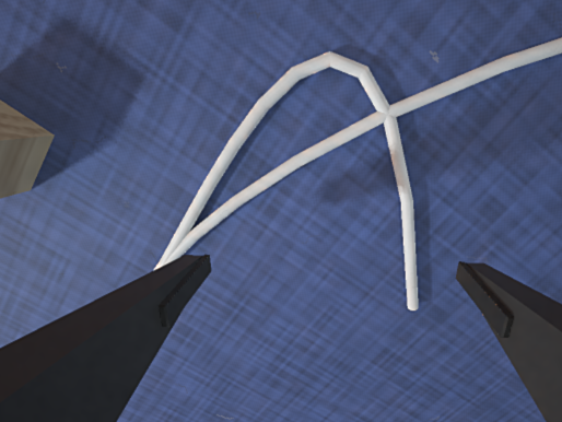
Q1. Looking at the image, is point [65, 122] situated on the gripper's left or right?
A1. Relative to the gripper, point [65, 122] is on the left.

Q2. Looking at the image, is point [205, 85] situated on the gripper's left or right?
A2. Relative to the gripper, point [205, 85] is on the left.

Q3. Looking at the image, is point [500, 66] situated on the gripper's left or right?
A3. Relative to the gripper, point [500, 66] is on the right.

